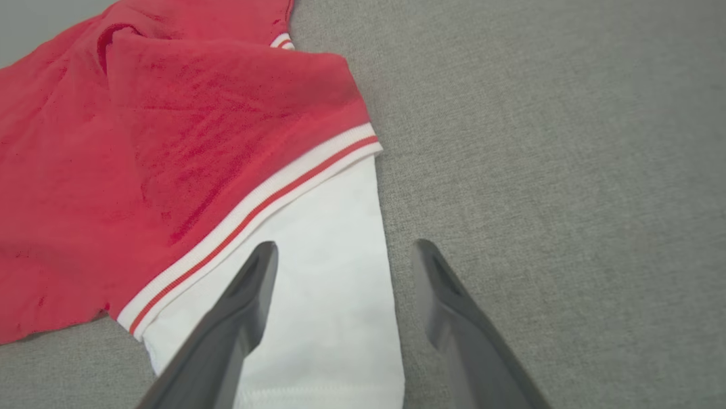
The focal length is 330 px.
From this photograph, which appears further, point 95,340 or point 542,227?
point 95,340

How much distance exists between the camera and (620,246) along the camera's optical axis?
12.1cm

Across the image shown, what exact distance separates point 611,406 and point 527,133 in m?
0.100

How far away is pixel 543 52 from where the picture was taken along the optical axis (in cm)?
15.5

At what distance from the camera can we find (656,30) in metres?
0.145

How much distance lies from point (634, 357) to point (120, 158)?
0.264 m

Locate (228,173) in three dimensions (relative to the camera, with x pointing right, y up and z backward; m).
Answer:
(-0.068, 0.015, -0.162)

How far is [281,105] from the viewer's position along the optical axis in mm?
156

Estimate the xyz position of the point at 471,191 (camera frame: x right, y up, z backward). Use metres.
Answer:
(0.044, 0.005, -0.140)

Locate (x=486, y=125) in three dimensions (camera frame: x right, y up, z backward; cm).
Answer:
(5.4, 3.5, -14.9)

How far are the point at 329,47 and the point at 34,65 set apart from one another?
0.304 meters

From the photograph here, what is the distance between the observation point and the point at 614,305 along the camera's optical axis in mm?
116

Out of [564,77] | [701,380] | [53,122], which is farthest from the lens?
[53,122]

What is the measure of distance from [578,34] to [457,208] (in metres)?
0.101

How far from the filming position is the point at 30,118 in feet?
0.789

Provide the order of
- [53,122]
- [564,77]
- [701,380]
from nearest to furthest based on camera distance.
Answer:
[701,380] < [564,77] < [53,122]

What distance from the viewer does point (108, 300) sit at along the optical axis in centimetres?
16.4

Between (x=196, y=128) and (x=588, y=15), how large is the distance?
0.196 metres

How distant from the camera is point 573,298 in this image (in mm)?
120

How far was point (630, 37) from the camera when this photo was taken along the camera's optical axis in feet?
0.483

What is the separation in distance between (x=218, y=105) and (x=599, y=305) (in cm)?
17.6

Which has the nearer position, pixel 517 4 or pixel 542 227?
pixel 542 227

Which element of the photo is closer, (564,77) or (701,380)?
(701,380)
